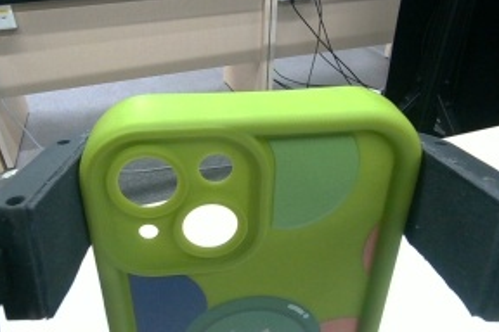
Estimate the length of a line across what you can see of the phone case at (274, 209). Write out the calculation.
True size ~ 7.3 cm
Edge pixels: (85, 209), (408, 209)
Size in pixels = 408 - 85 = 323 px
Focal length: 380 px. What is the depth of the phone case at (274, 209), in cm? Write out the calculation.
Distance = focal length * true size / size in pixels = 380 * 7.3 / 323 = 8.6 cm
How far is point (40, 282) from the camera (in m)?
0.07
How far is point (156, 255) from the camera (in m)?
0.08
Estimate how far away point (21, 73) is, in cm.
148.6
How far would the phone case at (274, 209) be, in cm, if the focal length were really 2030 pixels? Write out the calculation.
Distance = focal length * true size / size in pixels = 2030 * 7.3 / 323 = 45.9 cm
